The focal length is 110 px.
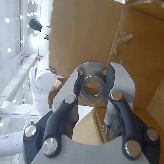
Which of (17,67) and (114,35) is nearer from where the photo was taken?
(114,35)

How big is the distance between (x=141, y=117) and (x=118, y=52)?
17.7 cm

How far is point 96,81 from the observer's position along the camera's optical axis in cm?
12.6

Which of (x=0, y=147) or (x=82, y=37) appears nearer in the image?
(x=82, y=37)

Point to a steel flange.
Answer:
[91,84]

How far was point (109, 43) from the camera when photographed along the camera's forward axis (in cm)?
17.3

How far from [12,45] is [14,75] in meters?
1.60

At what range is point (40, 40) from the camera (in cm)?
690.6

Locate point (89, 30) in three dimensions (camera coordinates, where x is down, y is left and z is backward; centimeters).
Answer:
(-7.8, -1.0, -16.2)

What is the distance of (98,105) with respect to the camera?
9.88 inches

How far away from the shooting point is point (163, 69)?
22.5 centimetres

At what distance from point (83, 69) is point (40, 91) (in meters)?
0.27

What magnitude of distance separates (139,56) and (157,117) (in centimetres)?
16.1

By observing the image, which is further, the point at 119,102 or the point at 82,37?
the point at 82,37

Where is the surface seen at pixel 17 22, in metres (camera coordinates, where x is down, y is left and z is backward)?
(-3.222, 3.544, -5.953)

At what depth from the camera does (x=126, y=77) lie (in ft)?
0.33

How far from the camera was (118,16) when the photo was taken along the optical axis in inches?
5.90

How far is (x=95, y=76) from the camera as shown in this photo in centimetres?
12.4
